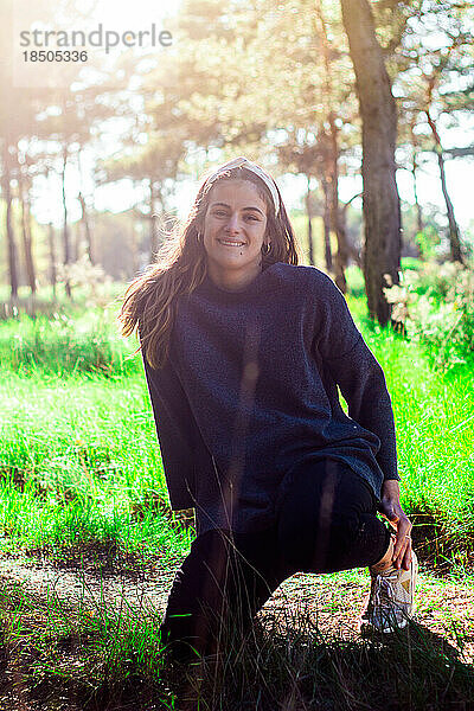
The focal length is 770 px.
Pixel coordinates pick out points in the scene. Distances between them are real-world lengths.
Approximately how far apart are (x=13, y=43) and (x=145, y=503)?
19.4m

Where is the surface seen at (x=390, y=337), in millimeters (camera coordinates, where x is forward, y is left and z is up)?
(6422, -1286, 154)

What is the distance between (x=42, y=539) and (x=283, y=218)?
191cm

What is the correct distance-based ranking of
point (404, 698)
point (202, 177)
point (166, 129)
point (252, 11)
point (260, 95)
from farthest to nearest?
point (166, 129)
point (260, 95)
point (252, 11)
point (202, 177)
point (404, 698)

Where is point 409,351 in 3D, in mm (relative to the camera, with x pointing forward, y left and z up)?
(5551, -1249, 30)

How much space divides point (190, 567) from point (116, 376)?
12.2 feet

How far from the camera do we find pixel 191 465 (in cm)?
266

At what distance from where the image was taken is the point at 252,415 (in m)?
2.37

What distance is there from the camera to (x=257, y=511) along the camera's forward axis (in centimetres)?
229

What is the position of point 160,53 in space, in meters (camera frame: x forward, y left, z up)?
(21.19, 2.11, 8.34)

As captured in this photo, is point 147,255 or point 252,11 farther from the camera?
point 147,255

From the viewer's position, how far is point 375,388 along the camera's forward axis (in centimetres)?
250

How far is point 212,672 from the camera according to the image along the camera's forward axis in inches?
84.4

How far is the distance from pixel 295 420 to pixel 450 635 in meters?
0.85

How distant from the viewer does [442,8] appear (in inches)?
436

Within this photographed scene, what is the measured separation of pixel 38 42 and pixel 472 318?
1704 cm

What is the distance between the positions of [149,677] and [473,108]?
1728cm

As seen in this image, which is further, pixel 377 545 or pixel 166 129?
pixel 166 129

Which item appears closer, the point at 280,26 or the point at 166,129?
the point at 280,26

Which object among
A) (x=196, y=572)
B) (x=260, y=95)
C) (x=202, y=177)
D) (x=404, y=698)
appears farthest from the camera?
(x=260, y=95)

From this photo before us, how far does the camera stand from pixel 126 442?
440 centimetres

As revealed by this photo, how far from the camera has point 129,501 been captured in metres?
3.84

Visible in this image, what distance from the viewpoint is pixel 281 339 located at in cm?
241
